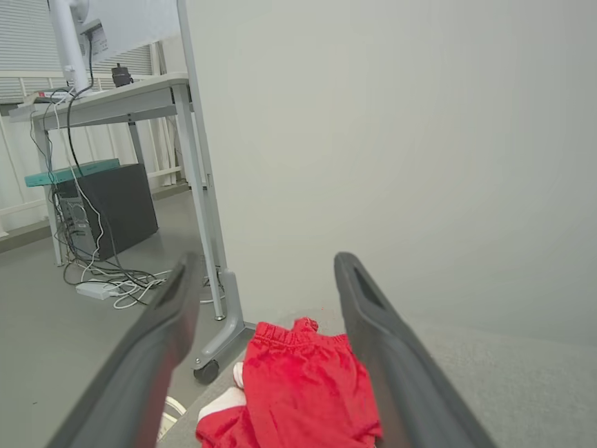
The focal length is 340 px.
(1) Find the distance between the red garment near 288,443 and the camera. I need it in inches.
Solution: 9in
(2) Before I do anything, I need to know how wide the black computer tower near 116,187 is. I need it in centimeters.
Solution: 44cm
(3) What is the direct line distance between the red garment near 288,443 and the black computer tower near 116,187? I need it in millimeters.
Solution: 1749mm
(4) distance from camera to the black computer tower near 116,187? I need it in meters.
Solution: 1.71m
